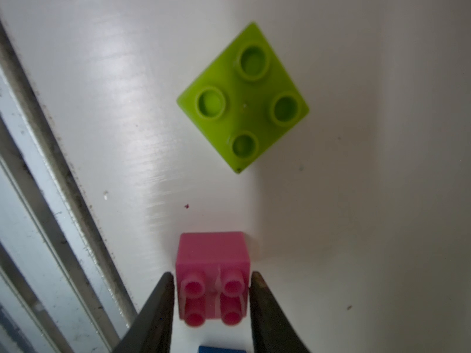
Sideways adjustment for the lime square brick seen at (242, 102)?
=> It comes to 0.01 metres right.
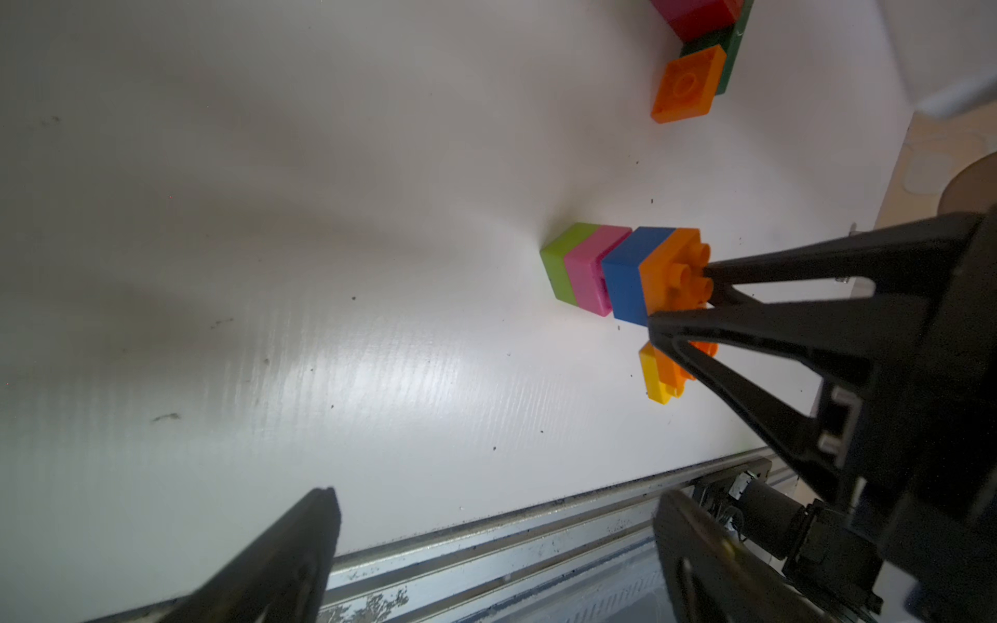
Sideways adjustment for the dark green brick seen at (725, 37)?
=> It comes to 0.13 metres right.
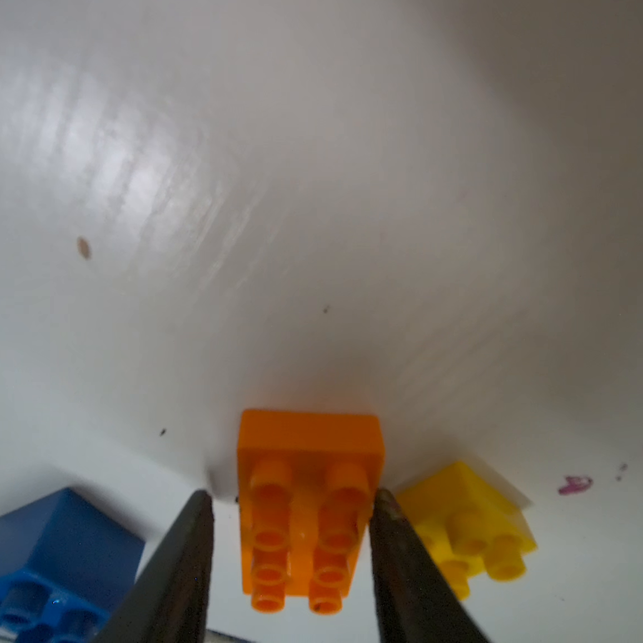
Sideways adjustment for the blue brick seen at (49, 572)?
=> It comes to 0.06 metres left.
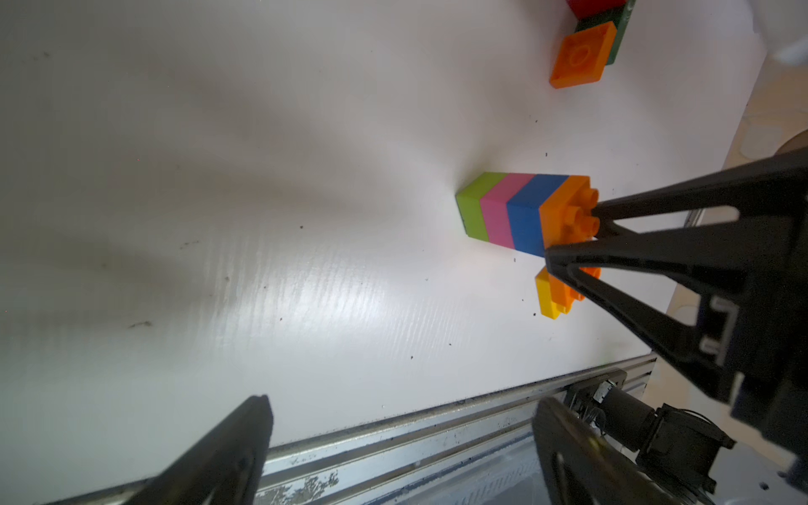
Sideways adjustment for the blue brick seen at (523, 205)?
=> It comes to 0.07 metres right.
